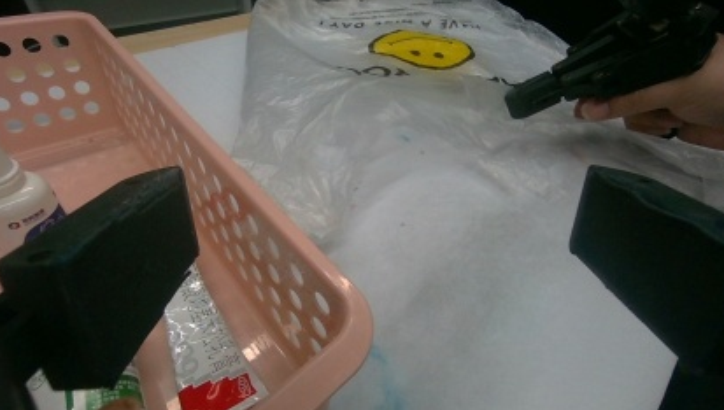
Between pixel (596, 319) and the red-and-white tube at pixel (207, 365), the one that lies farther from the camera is pixel (596, 319).
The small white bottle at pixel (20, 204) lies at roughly 6.7 inches from the camera.
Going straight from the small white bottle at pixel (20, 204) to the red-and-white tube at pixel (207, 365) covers 4.3 inches.
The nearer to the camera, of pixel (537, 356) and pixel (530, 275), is pixel (537, 356).
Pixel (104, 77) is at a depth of 10.4 inches.
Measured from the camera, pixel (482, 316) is 8.3 inches away.
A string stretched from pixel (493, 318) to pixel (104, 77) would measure 11.8 inches.
